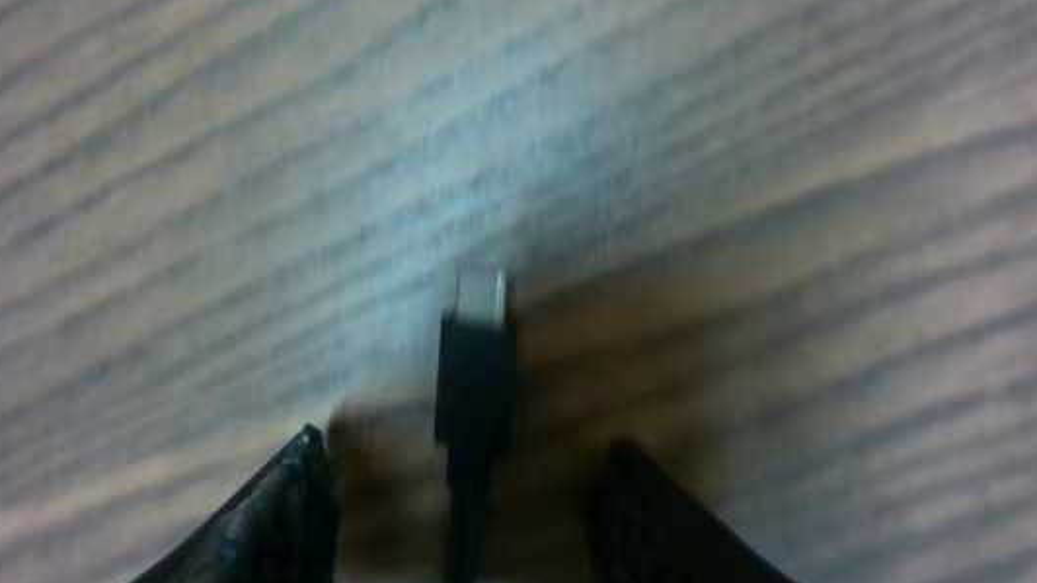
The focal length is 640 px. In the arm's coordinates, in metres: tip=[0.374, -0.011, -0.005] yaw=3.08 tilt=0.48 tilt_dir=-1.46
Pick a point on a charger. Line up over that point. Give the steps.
Charger: at (476, 365)
Going straight down, the gripper lands at: (479, 464)
Error right in the picture ≈ 0.000 m
Error up in the picture ≈ 0.015 m
Picture right, in the arm's axes = (cos(yaw), sin(yaw)) = (cos(3.08), sin(3.08)) = (-0.998, 0.062)
Picture up, in the arm's axes = (-sin(yaw), cos(yaw)) = (-0.062, -0.998)
Move = error right × picture right + error up × picture up = 0.000 × (-0.998, 0.062) + 0.015 × (-0.062, -0.998) = (-0.001, -0.015) m
Target = tip + move = (0.374, -0.011) + (-0.001, -0.015) = (0.373, -0.026) m
Length of the move = √((-0.001)² + (-0.015)²) = 0.015 m
Lined up already (within 0.02 m)? 0.015 < 0.02, so yes
